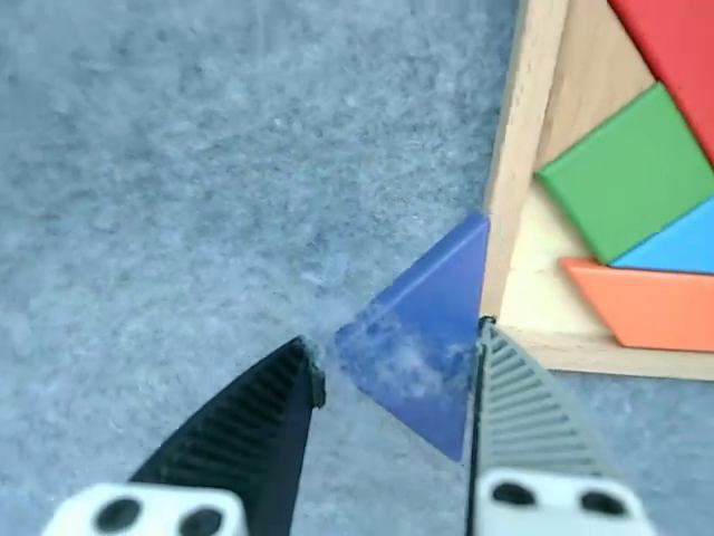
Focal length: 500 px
- How far away from the viewer does the square wooden tray located at column 523, row 134 sit? Use a full sentence.
- The square wooden tray located at column 523, row 134 sits about 128 mm away.
- Which one is closer up, point column 225, row 254 or point column 92, row 517? Tell me briefly.
- Point column 92, row 517 is closer to the camera.
- Give the depth of point column 80, row 114 relative to the camera. Tell me briefly.
- Maybe 138 mm.
- What distance is point column 45, row 86 from the camera at? Tell me briefly.
- 135 mm or so.
- Answer this for the image: point column 343, row 123 closer to the camera than point column 392, row 482?
- yep
- Tell me the distance between the camera and point column 328, row 146. Tell me briefly.
- 140 mm from the camera.
- dist the square wooden tray located at column 523, row 134 to point column 328, row 146? Tell me briefly.
- Just about 51 mm.
